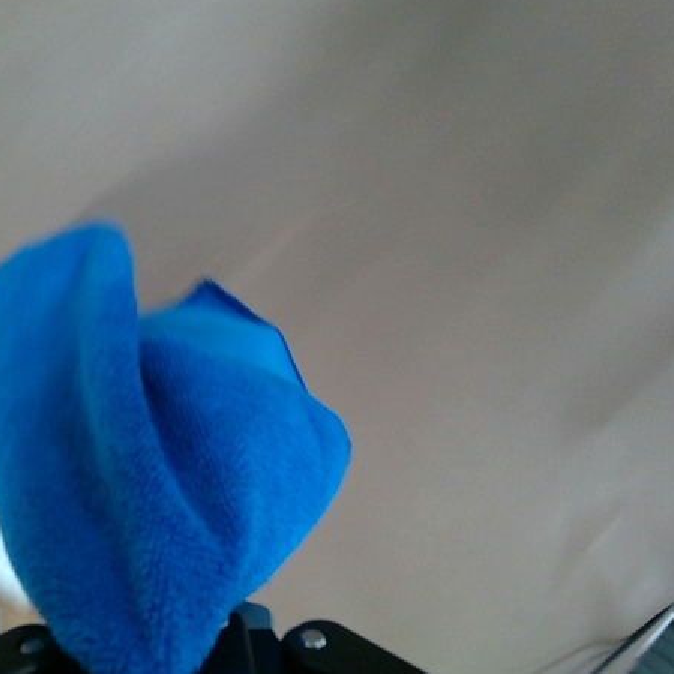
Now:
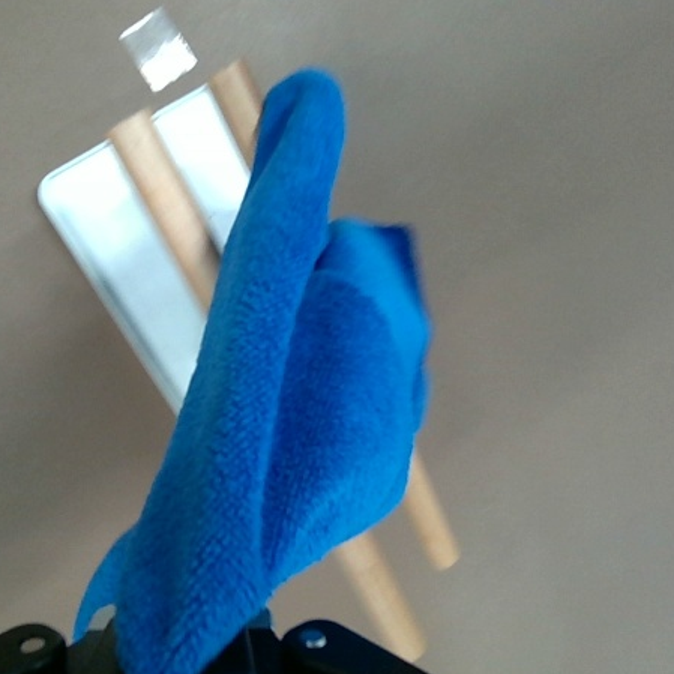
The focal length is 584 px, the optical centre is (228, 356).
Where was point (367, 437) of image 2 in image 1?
moved
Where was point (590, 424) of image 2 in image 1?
hidden
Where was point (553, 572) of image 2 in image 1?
[295, 590]
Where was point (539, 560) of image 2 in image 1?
[277, 584]
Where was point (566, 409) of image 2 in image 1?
hidden
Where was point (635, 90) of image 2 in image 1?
[226, 179]
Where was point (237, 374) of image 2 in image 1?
moved
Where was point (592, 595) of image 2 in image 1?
[343, 598]
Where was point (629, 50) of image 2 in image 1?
[206, 148]
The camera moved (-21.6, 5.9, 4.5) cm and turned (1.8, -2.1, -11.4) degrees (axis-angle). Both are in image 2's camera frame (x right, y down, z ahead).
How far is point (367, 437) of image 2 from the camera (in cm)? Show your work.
In image 1: it moved, so can't triangulate
Estimated depth ~ 14.5 cm
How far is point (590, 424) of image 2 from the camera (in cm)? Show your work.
In image 1: hidden, so can't triangulate
Estimated depth ~ 41.5 cm
